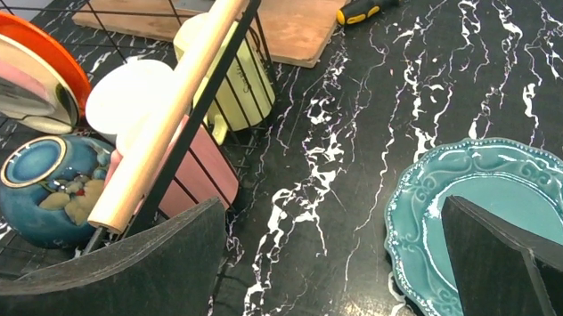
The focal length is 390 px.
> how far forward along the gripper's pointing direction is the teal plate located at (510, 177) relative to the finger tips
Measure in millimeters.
Along where the gripper points, the separation between its tips and the teal plate located at (510, 177) is 148 mm.
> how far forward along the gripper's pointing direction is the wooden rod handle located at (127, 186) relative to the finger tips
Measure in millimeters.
Along where the gripper points, the separation between its tips and the wooden rod handle located at (127, 186) is 41 mm.
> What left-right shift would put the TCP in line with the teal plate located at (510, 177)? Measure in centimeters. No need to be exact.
The side offset from the fingertips to the teal plate located at (510, 177) works out to 18 cm right.
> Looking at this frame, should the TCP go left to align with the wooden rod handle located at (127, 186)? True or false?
true
